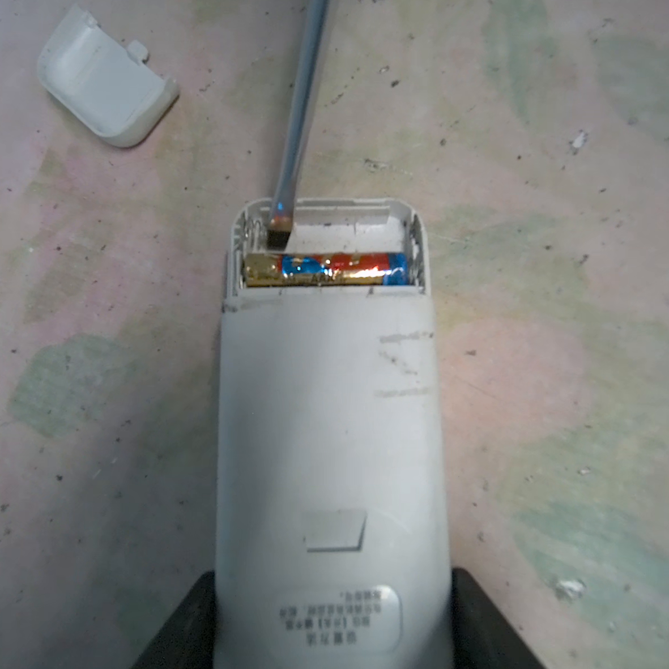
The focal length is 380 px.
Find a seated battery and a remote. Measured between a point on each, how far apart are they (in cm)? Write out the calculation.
Seated battery: pixel (327, 271), depth ≈ 9.9 cm
Remote: pixel (327, 436), depth ≈ 8.7 cm
Offset in the image plane ≈ 3.8 cm
Depth offset = 9.9 − 8.7 = 1.2 cm
Straight-line distance = √(offset in the image plane² + depth offset²) = √(3.8² + 1.2²) = 4.0 cm
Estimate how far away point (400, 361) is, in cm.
9.0
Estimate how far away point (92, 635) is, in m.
0.117
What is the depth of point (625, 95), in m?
0.107
